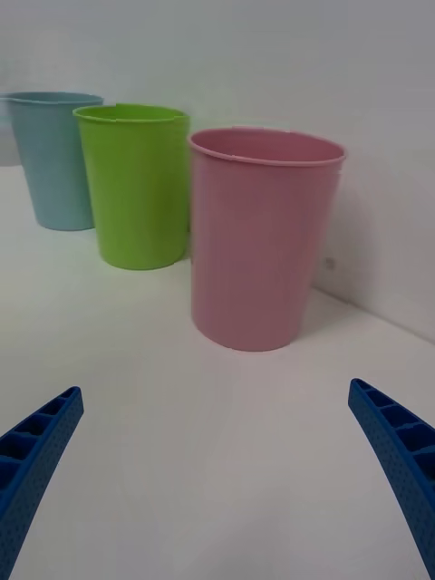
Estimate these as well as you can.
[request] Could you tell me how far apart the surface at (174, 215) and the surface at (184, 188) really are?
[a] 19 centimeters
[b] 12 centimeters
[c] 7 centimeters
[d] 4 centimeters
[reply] d
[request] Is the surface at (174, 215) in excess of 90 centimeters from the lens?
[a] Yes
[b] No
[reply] b
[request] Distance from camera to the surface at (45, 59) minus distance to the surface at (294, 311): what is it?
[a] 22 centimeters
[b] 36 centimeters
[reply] b
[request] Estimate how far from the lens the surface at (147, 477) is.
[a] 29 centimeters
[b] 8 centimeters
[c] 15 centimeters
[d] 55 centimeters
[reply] a
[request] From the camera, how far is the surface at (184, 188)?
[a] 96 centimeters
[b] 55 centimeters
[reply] b
